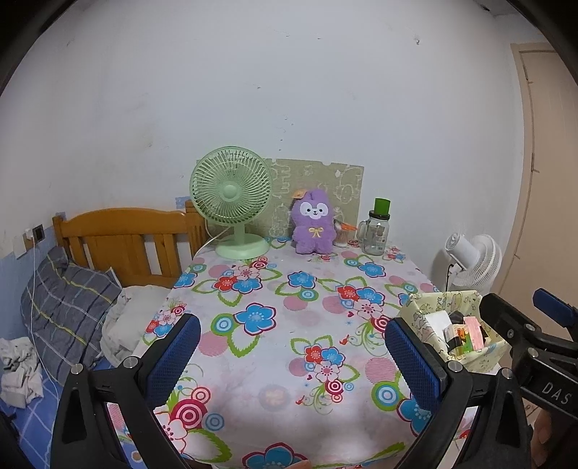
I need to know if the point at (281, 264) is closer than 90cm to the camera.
yes
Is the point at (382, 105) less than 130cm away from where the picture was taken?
yes
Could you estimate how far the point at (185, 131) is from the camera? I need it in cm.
63.7cm
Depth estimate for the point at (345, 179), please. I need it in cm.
75.2cm
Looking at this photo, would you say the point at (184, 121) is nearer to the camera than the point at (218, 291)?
no
